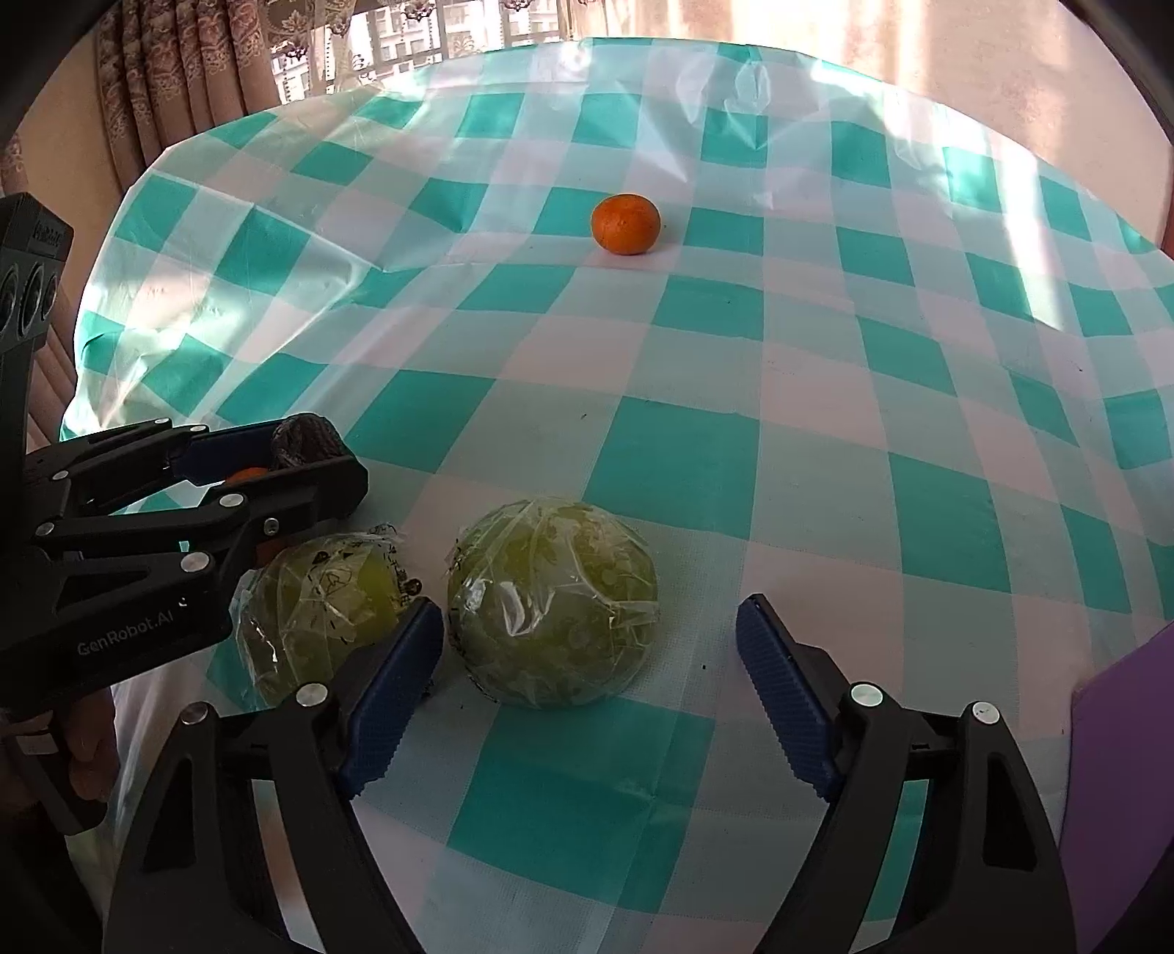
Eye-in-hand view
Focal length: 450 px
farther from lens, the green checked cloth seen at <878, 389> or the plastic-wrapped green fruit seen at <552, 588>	the green checked cloth
